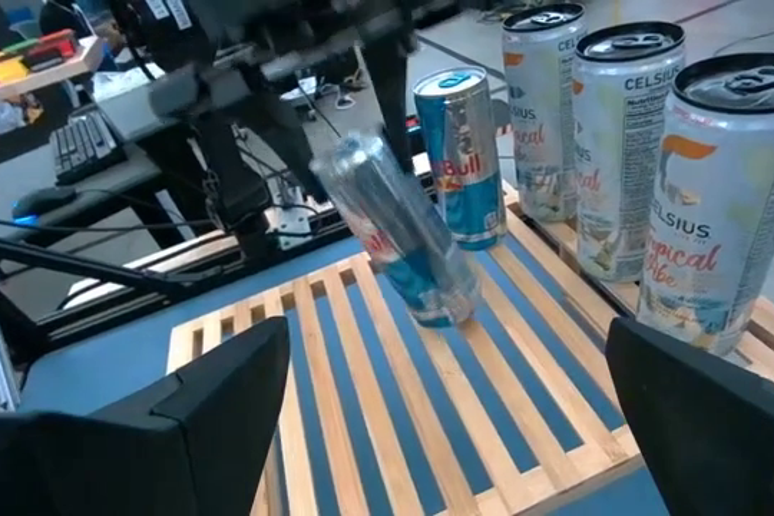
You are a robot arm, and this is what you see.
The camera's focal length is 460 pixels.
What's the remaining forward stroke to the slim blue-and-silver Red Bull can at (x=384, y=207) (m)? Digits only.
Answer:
0.151
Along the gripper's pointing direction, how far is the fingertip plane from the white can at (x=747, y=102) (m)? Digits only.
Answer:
0.092
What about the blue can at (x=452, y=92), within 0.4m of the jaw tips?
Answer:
Yes.
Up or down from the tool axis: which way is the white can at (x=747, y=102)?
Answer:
up
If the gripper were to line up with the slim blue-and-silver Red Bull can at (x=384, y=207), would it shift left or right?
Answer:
left
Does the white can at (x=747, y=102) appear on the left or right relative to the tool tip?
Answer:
right
